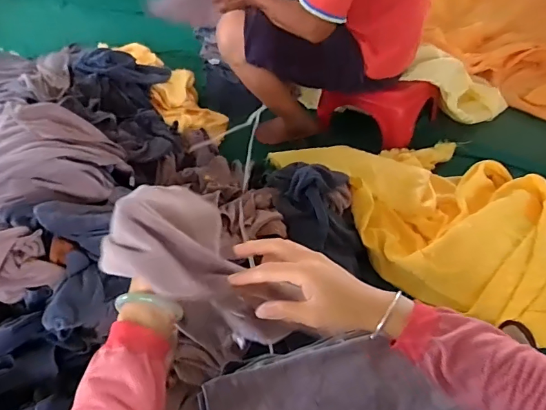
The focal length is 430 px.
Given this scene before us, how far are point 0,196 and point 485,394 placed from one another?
0.83 m

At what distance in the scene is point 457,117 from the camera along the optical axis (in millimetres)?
1275

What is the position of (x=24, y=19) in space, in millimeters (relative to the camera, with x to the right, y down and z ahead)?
(-1073, -800, 1906)

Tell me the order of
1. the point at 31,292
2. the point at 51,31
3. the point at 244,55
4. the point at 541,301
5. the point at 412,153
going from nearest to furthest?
1. the point at 31,292
2. the point at 541,301
3. the point at 244,55
4. the point at 412,153
5. the point at 51,31

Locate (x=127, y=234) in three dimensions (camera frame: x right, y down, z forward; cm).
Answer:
(-13.8, 2.9, 41.0)

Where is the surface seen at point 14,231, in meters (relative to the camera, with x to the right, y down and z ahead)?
(-0.451, 0.047, 0.751)

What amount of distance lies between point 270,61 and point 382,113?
37.6cm

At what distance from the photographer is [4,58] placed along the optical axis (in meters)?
1.28

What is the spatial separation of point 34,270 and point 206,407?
43.3 cm

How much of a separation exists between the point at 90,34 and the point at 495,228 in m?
1.67

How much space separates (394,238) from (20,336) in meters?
0.77

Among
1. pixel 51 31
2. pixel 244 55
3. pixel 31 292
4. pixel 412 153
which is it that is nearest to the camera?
pixel 31 292

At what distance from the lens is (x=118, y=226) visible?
16.43 inches

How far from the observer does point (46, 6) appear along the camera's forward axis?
1970 millimetres

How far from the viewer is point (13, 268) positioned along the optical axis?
751 millimetres

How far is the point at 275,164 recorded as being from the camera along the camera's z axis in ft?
3.82

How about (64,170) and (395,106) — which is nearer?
(64,170)

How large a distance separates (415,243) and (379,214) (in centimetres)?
10.7

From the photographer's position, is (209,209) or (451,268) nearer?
(209,209)

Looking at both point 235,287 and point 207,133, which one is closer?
point 235,287

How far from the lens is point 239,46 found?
102.7cm

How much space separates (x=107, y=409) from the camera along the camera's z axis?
13.70 inches

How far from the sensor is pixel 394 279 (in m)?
0.99
